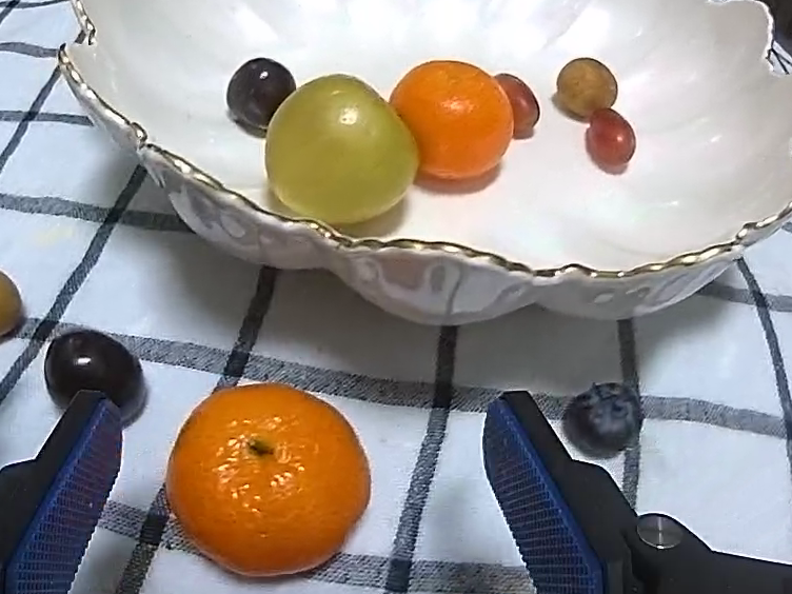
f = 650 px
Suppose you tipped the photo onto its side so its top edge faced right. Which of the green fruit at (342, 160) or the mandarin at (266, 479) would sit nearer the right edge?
The green fruit
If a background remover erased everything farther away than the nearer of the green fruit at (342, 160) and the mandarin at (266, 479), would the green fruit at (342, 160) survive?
No
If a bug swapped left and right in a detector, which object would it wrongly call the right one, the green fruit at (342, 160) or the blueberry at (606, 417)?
The green fruit
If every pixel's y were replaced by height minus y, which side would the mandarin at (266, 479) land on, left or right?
Left
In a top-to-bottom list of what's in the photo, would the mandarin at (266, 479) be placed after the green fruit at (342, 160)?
Yes
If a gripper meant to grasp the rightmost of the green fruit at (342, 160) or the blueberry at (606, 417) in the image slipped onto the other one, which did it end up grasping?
The green fruit
